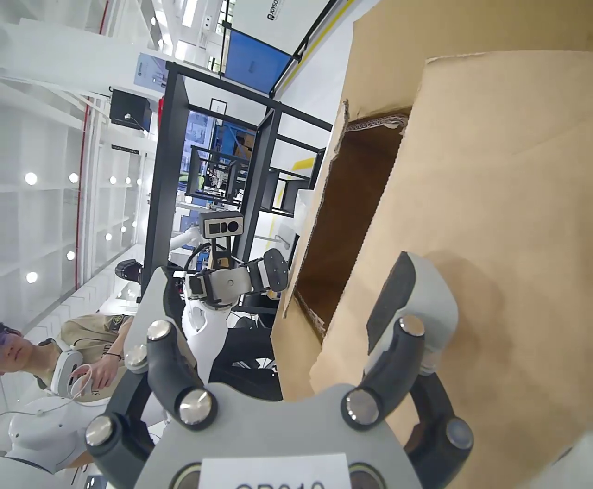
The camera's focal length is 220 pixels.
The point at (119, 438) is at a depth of 0.062 m.
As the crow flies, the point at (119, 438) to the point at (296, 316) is 0.252 m.
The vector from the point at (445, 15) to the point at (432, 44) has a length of 0.020 m.
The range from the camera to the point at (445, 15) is 0.138 m.
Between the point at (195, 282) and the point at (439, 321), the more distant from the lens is the point at (195, 282).
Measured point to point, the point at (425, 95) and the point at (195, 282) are 0.314 m apart.
